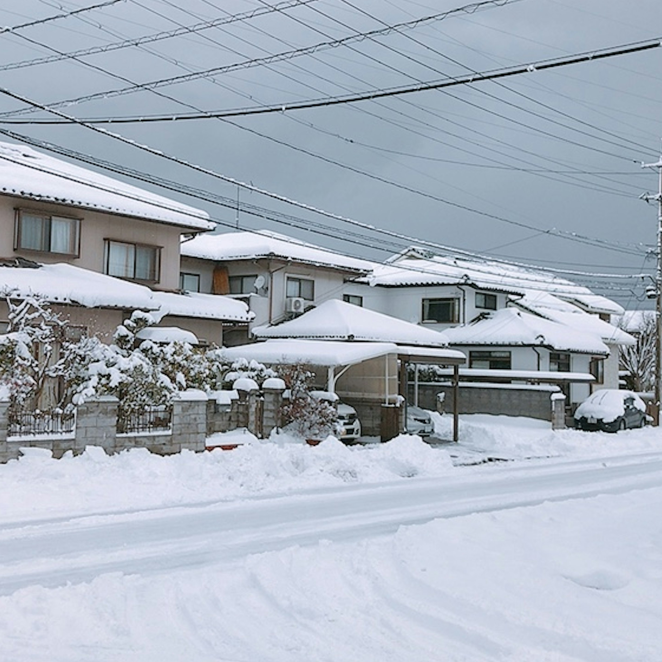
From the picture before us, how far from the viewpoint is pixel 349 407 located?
25.1 m

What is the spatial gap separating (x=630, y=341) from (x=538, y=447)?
21.7 meters

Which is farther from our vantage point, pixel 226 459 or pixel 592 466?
pixel 592 466

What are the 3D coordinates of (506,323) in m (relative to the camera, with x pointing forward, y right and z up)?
(37.78, 7.50, 0.32)

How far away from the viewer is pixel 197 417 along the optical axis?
19.4m

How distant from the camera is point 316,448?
759 inches

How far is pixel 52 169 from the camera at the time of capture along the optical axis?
24.9 meters

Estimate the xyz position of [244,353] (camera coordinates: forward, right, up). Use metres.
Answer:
(24.66, -2.43, -0.64)

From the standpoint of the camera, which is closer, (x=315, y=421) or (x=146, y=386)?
(x=146, y=386)

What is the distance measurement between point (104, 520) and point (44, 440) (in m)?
4.81

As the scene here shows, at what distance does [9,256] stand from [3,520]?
40.6 ft

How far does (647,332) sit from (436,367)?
2147cm

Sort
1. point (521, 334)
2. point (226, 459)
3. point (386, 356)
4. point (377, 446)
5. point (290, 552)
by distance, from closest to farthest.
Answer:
point (290, 552)
point (226, 459)
point (377, 446)
point (386, 356)
point (521, 334)

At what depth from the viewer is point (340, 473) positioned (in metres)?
18.0

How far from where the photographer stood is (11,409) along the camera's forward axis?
16.6 m

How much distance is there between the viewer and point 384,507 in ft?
46.4

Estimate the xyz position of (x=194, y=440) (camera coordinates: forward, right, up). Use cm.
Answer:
(1932, -301, -241)

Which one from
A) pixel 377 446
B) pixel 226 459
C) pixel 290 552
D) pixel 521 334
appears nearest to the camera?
pixel 290 552

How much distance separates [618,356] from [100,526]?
39540 millimetres

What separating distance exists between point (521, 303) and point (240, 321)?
65.2 feet

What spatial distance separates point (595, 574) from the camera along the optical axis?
936 centimetres

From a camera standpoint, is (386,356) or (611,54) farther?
(386,356)

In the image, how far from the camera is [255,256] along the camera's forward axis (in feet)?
103
